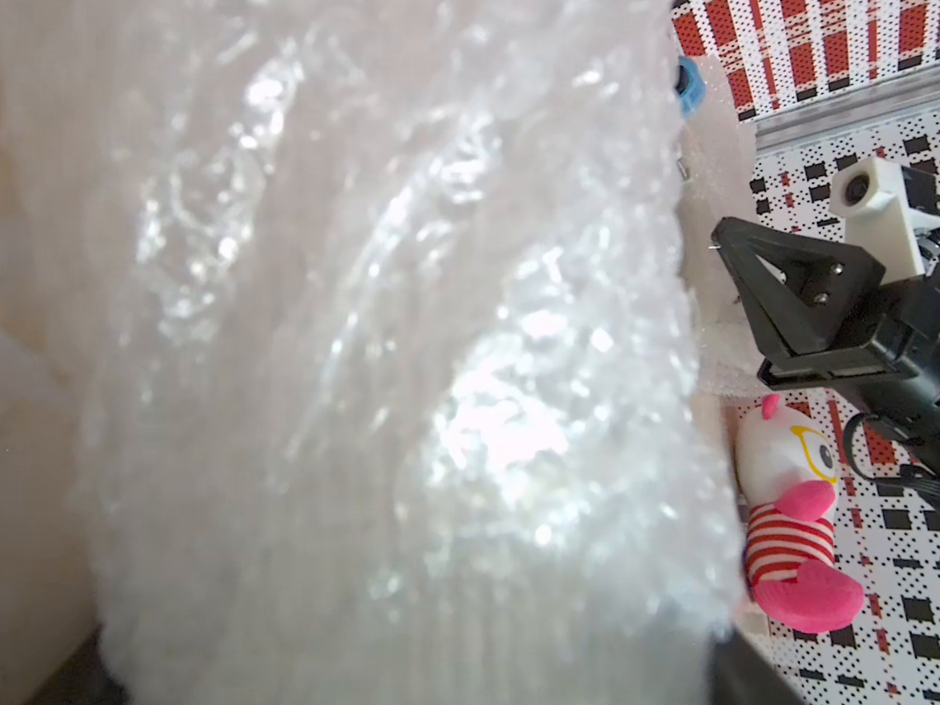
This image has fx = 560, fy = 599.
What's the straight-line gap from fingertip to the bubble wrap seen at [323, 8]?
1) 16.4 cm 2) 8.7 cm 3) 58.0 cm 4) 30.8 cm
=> 2
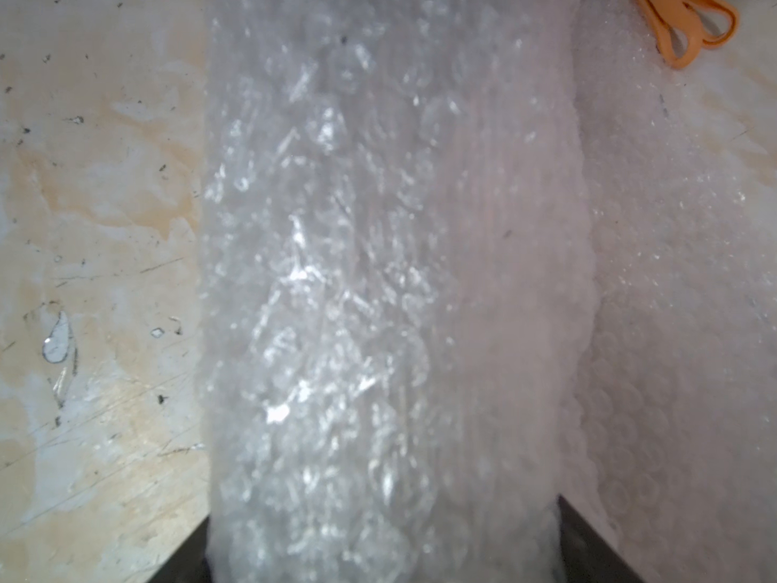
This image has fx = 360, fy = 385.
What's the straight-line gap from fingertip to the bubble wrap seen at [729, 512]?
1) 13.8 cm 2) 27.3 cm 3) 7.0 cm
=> 1
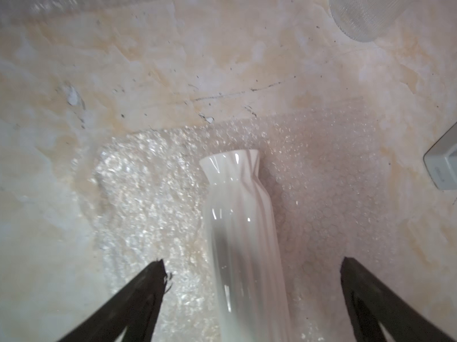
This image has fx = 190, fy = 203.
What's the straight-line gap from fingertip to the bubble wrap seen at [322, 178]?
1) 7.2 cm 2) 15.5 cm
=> 2
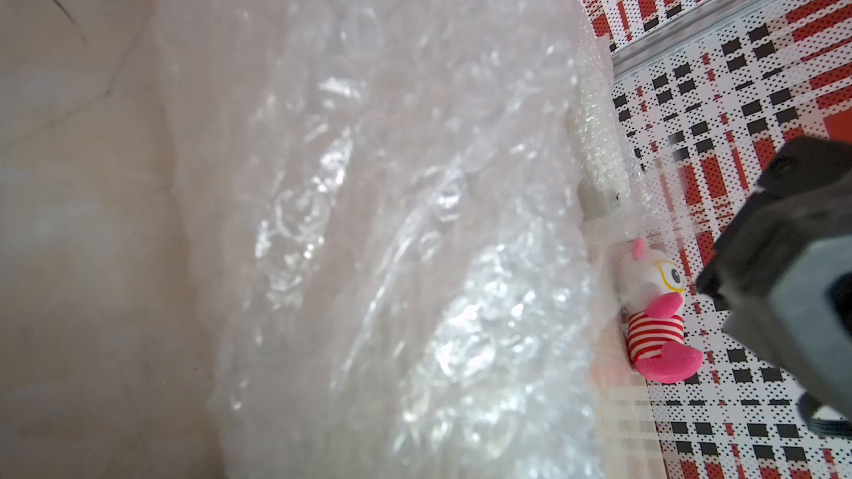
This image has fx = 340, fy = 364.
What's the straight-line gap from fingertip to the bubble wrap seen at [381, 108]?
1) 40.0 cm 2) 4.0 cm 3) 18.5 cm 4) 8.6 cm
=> 4
